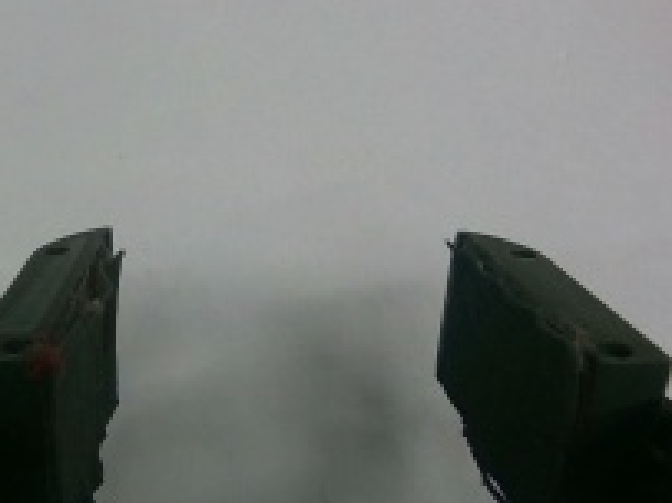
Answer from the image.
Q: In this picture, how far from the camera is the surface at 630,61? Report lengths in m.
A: 0.181
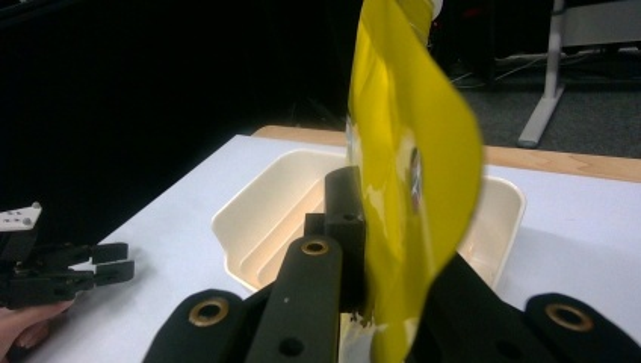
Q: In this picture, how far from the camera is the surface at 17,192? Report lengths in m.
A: 0.752
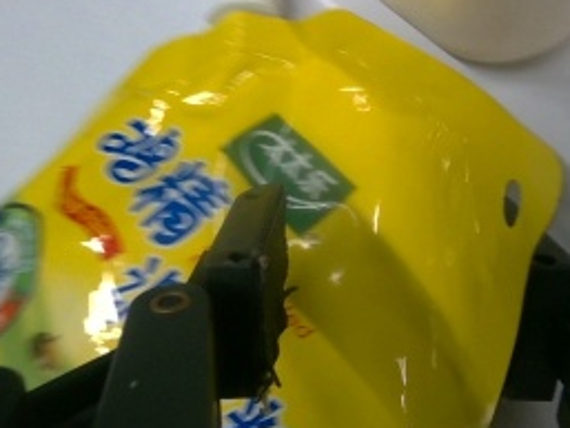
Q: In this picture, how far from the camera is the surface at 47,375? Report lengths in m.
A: 0.123
